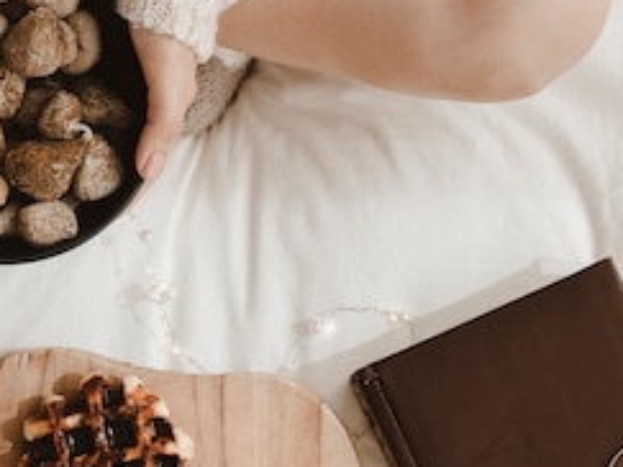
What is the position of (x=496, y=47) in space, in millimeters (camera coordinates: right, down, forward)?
(108, -108, 895)

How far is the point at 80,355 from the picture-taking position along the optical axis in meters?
0.91

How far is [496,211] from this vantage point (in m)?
0.98

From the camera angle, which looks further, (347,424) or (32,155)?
(347,424)

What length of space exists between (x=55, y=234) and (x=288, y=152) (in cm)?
26

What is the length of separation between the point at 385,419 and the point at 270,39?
243mm

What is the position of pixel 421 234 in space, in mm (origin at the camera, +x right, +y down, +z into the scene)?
(71, 1, 974)

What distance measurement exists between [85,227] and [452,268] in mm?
286

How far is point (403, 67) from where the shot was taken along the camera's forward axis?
908mm

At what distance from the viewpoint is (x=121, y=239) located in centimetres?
97

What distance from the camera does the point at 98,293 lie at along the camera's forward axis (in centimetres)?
95

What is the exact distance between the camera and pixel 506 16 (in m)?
0.88

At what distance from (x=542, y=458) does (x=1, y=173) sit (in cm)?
37

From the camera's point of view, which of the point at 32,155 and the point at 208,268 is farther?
the point at 208,268

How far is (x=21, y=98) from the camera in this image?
765 millimetres

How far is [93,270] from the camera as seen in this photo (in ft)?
3.14

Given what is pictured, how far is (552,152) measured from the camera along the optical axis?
0.99m

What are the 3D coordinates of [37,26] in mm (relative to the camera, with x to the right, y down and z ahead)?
(-138, -104, 753)

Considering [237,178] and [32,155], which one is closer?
[32,155]

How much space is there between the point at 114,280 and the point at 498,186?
256 mm

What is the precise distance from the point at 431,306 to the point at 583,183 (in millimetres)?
128
